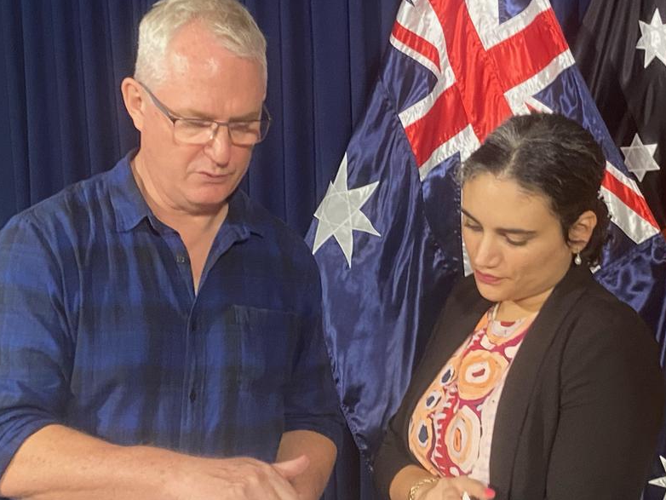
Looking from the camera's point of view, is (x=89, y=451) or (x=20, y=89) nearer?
(x=89, y=451)

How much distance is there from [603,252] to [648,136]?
36cm

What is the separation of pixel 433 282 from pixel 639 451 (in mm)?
592

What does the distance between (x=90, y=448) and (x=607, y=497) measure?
77 centimetres

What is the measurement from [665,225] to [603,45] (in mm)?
408

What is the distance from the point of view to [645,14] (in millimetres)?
1922

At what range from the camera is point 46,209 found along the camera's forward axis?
155 cm

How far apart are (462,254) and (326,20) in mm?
864

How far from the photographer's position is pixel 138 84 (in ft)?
5.03

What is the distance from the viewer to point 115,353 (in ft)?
5.04

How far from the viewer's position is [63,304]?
1502 mm

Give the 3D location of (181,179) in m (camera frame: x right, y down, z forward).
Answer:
(-0.25, -0.12, 1.56)

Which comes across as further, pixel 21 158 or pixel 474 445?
pixel 21 158

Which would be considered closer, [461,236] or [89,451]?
[89,451]

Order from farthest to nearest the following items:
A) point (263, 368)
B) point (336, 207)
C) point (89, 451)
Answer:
point (336, 207) > point (263, 368) > point (89, 451)

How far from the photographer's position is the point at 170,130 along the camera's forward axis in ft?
4.99

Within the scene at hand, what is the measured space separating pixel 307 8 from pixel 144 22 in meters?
0.97

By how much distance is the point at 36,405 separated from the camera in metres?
1.43

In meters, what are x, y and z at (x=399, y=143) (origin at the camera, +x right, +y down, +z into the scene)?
(0.14, -0.22, 1.93)

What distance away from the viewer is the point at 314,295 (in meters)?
1.78

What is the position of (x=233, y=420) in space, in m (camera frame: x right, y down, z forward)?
(-0.17, 0.30, 1.62)

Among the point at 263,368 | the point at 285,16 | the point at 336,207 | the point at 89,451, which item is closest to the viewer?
the point at 89,451

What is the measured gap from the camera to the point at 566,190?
1.47 meters
